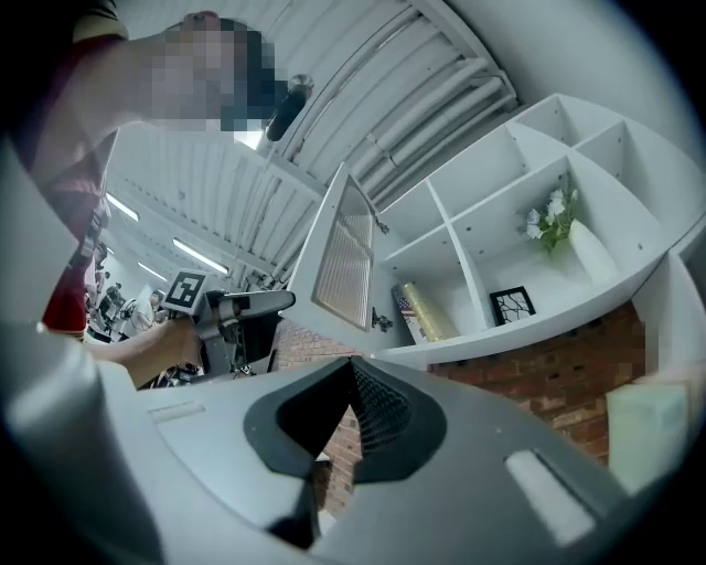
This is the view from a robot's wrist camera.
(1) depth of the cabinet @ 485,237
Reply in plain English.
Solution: From where the picture was taken, the cabinet @ 485,237 is about 43 centimeters away.
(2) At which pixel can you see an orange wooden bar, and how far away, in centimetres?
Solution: This photo doesn't show any orange wooden bar.
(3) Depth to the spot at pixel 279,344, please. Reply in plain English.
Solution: The distance from the camera to the spot at pixel 279,344 is 210 centimeters.
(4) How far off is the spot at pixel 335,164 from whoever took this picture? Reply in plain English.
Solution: From where the picture was taken, the spot at pixel 335,164 is about 146 centimeters away.
